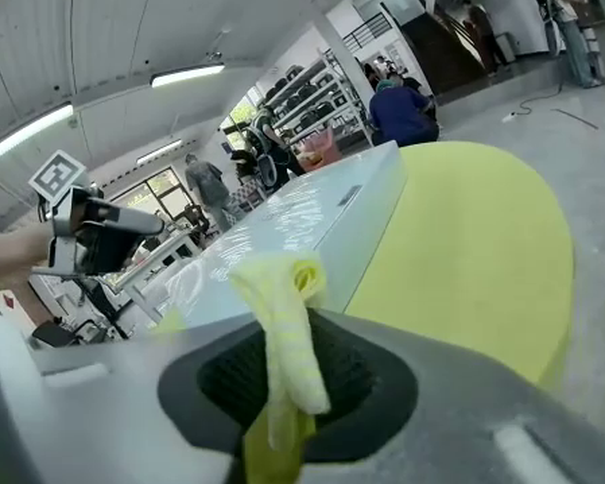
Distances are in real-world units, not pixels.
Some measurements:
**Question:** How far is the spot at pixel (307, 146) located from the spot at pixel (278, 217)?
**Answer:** 3.41 meters

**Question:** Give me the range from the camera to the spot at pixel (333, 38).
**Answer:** 2.31 meters

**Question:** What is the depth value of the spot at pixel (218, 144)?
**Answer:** 5.21 meters

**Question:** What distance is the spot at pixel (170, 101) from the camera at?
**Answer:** 2.64 meters

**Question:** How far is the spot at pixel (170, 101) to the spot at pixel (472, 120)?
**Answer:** 4.80 meters

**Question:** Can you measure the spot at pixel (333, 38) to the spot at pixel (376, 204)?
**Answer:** 3.89 meters

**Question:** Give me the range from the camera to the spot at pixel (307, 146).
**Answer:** 3.24 meters

